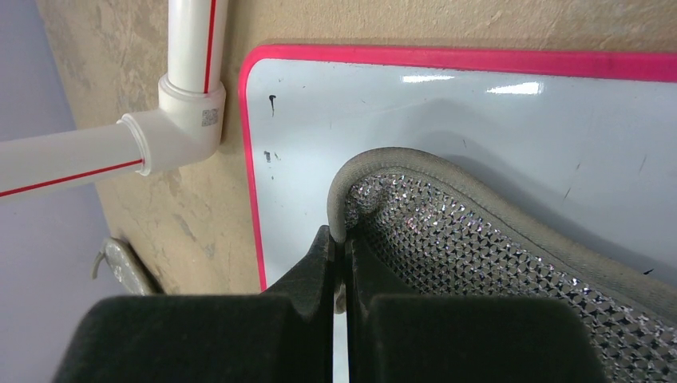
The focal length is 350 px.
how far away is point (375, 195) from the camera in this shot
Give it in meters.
0.127 m
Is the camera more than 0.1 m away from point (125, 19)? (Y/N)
Y
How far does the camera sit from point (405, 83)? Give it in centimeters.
12.0 cm
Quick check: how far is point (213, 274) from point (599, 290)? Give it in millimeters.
271 mm
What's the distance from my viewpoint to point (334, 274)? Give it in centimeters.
9.1 cm
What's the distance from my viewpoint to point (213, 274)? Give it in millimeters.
291 mm
